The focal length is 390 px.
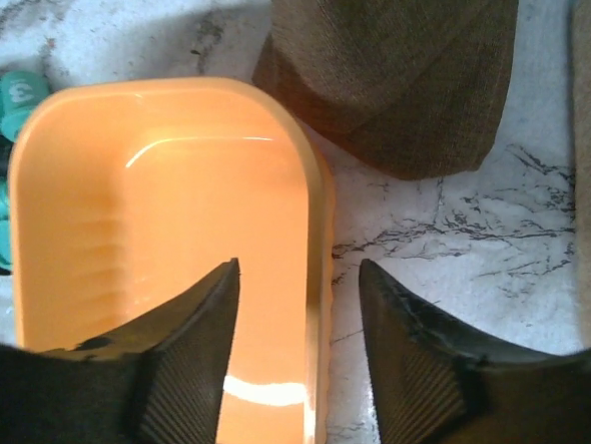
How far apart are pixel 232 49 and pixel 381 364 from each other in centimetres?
18.5

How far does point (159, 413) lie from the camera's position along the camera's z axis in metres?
0.068

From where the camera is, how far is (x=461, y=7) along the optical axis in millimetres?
135

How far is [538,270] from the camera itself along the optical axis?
6.93 inches

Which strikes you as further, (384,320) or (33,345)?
(33,345)

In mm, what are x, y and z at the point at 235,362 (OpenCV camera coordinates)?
(-35, 84, 235)

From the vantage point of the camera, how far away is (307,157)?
14.1cm

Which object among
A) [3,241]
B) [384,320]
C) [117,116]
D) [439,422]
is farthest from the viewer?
[3,241]

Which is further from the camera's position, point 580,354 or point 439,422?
point 439,422

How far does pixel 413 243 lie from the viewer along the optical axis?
195 mm

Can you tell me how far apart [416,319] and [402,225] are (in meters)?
0.112

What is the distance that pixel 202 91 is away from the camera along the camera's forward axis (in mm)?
154

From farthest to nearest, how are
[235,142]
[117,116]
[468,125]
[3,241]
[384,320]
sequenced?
[3,241], [235,142], [117,116], [468,125], [384,320]

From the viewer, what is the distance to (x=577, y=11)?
6.21 inches

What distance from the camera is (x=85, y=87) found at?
17.3 cm

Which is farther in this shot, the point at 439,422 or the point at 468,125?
the point at 468,125

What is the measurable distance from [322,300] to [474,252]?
0.085 metres

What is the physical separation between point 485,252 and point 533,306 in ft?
0.107

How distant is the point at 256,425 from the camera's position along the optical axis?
0.769ft

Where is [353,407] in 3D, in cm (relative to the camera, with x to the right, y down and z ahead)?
(3.2, 10.2, 21.4)

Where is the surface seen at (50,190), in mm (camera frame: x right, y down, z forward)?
(-129, -16, 209)

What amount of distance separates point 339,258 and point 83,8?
22.8 cm
